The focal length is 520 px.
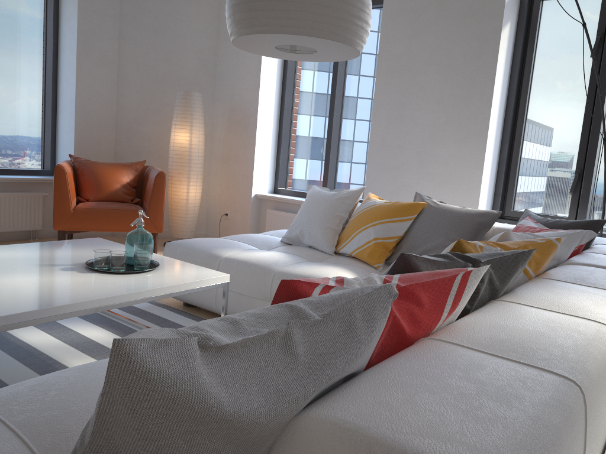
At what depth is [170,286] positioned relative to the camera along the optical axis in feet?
7.20

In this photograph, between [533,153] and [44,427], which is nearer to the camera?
[44,427]

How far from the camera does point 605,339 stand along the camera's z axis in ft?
3.49

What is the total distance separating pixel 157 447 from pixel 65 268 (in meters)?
2.01

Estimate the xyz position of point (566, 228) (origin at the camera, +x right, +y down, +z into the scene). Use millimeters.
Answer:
(1281, 7, 2550)

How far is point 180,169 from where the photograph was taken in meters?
5.13

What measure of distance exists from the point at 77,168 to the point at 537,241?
13.5ft

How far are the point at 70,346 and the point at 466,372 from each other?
2270 millimetres

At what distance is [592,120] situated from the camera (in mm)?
3775

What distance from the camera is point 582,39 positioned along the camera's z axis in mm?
3898

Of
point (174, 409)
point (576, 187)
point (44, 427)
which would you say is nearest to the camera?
point (174, 409)

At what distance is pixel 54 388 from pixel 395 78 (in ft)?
12.2

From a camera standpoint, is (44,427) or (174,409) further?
(44,427)

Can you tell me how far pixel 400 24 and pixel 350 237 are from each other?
2.06 meters

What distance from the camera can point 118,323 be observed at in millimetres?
2931

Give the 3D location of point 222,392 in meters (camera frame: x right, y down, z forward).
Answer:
(-0.09, 0.18, 0.56)

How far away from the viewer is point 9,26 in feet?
16.3

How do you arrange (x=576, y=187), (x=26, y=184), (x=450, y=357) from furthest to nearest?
(x=26, y=184) > (x=576, y=187) > (x=450, y=357)

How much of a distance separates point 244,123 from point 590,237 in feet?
12.4

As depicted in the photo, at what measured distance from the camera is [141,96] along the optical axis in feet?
18.0

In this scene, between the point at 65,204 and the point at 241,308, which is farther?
the point at 65,204

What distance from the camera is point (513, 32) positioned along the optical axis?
400 cm

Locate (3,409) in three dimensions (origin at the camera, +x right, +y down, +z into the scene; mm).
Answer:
(-654, 401, 1148)
